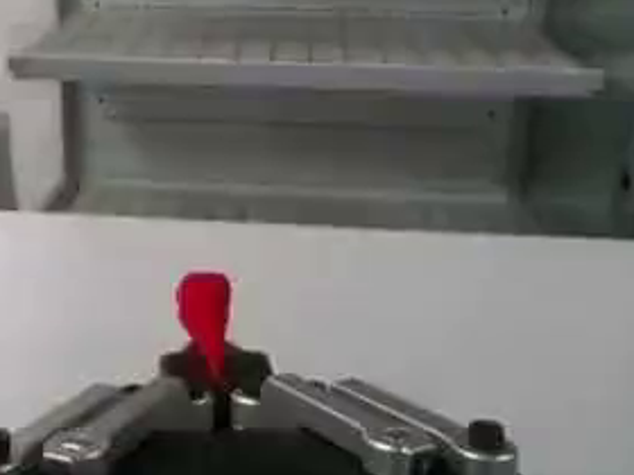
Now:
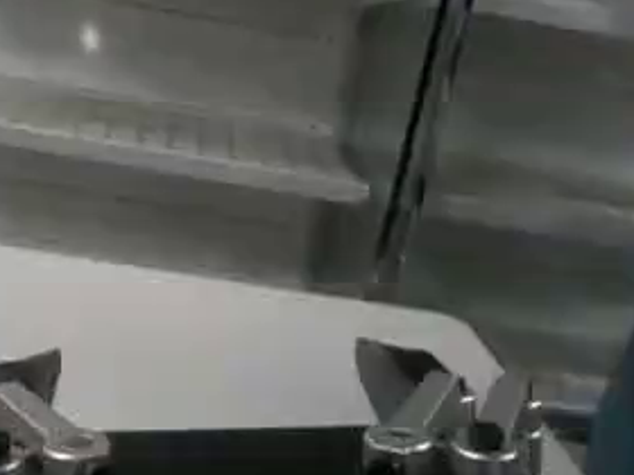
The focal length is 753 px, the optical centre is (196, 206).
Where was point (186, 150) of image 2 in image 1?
[370, 60]
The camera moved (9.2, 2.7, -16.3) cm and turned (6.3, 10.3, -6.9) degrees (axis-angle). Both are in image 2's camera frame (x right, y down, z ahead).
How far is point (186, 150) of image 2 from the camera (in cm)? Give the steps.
Same point in image 1: (370, 60)
Lens distortion: small
Without the rotation = (370, 60) rotated by (-6.3, -10.3, 6.9) degrees = (241, 160)
Parallax in x = 241 − 186 = 55 px
Pixels from centre = 241 − 196 = 45 px
Depth = (focal length × move right − pixels from centre × move ahead) / parallax = (753 × 9.2 − 45 × (-16.3)) / 55 = (6927.6 − (-733.5)) / 55 = 7661.1 / 55 = 139.3 cm
